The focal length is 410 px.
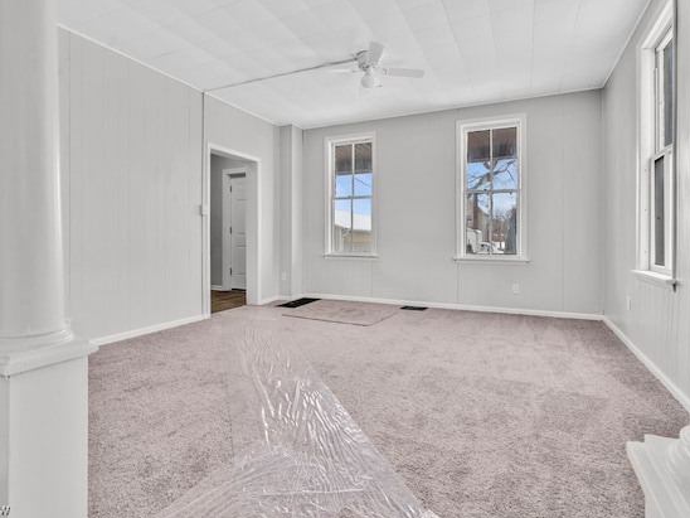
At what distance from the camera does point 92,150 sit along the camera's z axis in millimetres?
3479

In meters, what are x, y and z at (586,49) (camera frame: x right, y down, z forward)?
(2.16, -1.87, 3.68)

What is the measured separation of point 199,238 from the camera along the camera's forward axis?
15.3 feet

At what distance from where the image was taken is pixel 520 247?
16.7ft

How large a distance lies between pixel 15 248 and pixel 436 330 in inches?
143

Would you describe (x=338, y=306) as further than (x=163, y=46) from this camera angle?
Yes

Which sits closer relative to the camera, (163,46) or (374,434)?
(374,434)

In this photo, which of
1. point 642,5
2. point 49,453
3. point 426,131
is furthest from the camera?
point 426,131

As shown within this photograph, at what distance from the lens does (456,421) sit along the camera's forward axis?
6.90 feet

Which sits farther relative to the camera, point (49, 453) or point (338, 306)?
point (338, 306)

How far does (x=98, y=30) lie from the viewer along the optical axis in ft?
10.8

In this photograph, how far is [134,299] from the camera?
12.8 ft

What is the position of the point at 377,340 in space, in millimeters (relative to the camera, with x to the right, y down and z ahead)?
(294, 755, 3789)

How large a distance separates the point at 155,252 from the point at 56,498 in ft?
10.5

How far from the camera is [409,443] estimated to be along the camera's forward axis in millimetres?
1874

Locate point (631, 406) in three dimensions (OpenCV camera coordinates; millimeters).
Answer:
(1593, 820, 2300)

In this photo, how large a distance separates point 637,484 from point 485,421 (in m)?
0.68

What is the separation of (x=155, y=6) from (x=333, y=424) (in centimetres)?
309

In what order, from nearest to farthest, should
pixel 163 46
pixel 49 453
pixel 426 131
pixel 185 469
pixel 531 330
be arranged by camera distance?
1. pixel 49 453
2. pixel 185 469
3. pixel 163 46
4. pixel 531 330
5. pixel 426 131

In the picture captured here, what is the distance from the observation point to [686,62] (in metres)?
2.24

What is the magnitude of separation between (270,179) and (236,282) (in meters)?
2.36

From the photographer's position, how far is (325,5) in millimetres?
2970

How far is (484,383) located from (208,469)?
1771 millimetres
